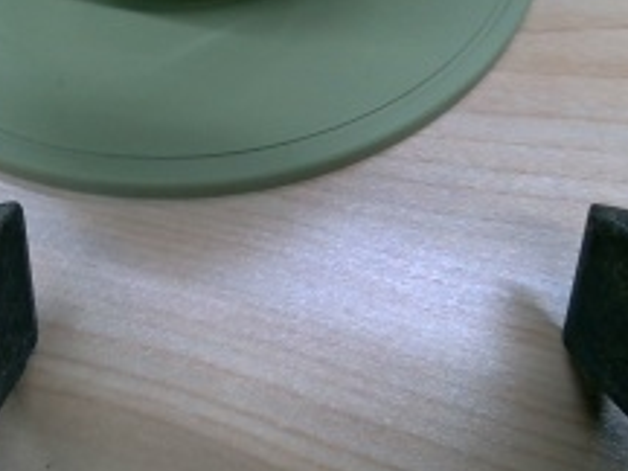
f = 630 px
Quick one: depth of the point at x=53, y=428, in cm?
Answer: Around 9.0 cm.
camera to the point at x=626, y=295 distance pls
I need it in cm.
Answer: Around 8.2 cm.
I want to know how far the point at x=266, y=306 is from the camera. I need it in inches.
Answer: Around 4.0 in.
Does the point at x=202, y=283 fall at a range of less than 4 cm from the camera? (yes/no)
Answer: No.
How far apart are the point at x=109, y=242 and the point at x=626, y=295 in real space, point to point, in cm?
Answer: Around 7.6 cm.
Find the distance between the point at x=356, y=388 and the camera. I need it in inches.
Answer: Around 3.9 in.
